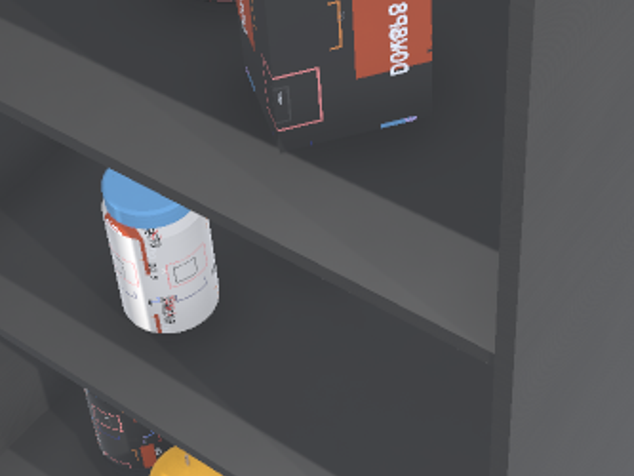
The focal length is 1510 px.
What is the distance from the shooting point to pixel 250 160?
72.2 cm

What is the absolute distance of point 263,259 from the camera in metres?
0.987

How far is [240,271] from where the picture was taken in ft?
3.219

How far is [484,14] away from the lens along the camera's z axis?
785 millimetres

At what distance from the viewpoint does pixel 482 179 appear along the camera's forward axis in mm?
705

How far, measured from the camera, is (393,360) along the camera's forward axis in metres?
0.926

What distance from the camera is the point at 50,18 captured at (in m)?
0.805
